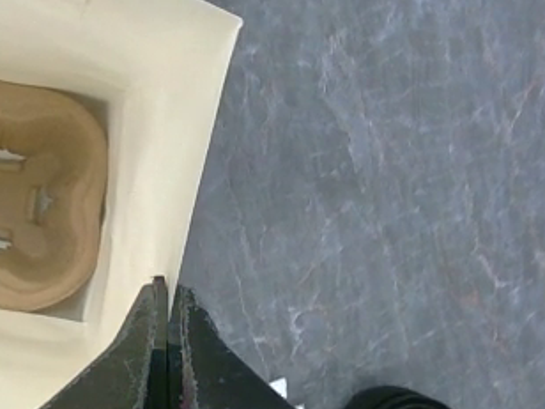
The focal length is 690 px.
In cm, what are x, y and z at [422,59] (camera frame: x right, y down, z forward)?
(11.0, -10.8, 53.5)

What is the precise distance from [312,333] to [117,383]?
1.356 ft

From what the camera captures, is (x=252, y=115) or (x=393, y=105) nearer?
(x=252, y=115)

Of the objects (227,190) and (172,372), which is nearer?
(172,372)

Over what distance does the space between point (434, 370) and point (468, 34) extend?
0.261 m

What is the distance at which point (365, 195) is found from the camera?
20.25 inches

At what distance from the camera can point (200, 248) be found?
0.450 m

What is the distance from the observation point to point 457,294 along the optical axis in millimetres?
563

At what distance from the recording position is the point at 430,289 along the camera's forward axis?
1.802 ft

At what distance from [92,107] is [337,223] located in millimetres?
237

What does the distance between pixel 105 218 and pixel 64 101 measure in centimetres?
5.7

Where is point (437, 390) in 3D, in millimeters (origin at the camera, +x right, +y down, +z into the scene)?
(127, 144, 558)

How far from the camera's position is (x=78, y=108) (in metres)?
0.308

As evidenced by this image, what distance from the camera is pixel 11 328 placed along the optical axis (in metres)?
0.312

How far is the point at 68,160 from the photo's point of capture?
0.324 metres

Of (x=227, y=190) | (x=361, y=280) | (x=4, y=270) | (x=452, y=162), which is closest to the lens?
(x=4, y=270)

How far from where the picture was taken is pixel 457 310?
0.564 m

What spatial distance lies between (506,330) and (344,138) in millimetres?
223

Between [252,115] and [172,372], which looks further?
[252,115]

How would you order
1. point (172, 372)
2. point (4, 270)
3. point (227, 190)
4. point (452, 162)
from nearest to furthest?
point (172, 372), point (4, 270), point (227, 190), point (452, 162)

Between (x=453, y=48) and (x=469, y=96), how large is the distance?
0.039 m

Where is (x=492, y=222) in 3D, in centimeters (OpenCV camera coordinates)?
(17.3, 1.4, 57.9)

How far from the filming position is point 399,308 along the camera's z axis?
53.5 cm
